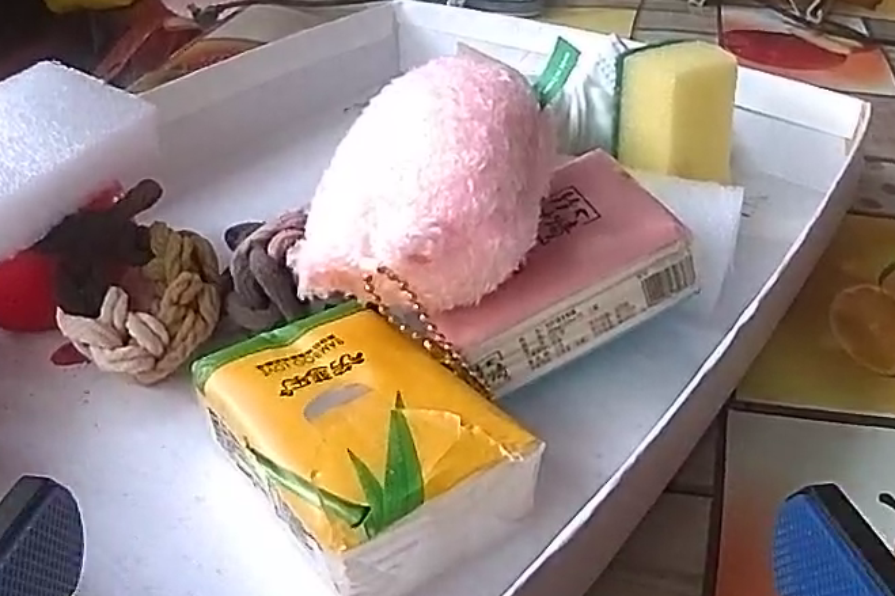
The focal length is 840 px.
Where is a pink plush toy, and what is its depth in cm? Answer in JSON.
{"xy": [431, 183], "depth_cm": 18.3}
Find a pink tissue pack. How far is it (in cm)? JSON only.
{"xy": [609, 259], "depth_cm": 20.6}
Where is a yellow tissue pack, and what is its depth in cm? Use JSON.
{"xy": [363, 441], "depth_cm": 17.0}
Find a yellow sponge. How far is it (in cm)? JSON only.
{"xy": [677, 107], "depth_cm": 27.0}
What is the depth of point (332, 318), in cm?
21.1
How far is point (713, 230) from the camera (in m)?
0.26
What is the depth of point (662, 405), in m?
0.22
